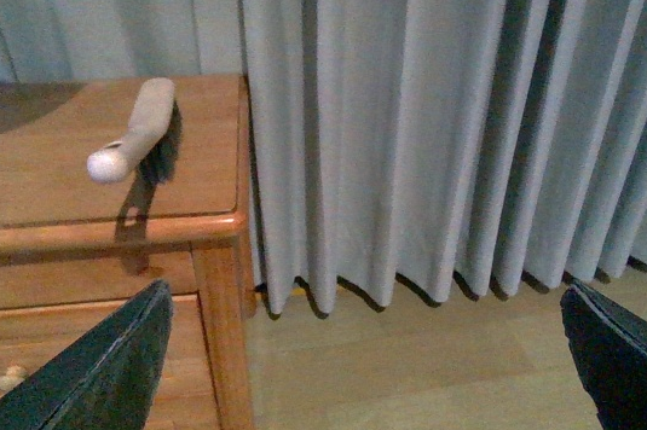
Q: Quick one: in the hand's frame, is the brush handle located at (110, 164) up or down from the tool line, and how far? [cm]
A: down by 9.9
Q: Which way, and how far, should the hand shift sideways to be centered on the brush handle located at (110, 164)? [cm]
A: left by 17.4
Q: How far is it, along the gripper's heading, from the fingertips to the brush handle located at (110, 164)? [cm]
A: 25.6
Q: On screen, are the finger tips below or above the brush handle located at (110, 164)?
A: below
